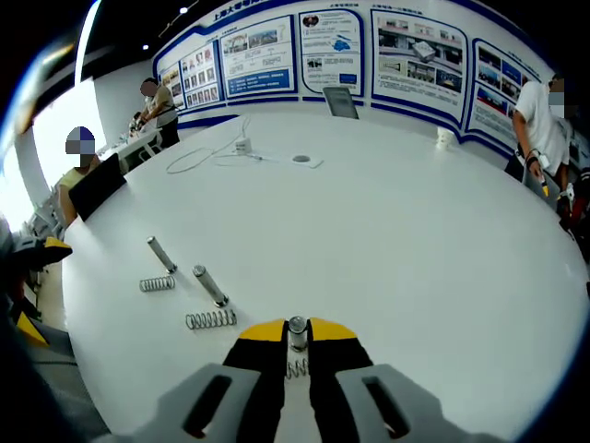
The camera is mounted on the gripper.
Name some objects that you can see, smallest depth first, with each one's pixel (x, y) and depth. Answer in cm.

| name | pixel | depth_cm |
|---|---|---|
| metal spring | [300, 368] | 12.7 |
| metal spring | [224, 317] | 16.5 |
| metal spring | [164, 282] | 19.4 |
| white rectangular device | [305, 161] | 42.1 |
| white power adapter | [242, 145] | 45.2 |

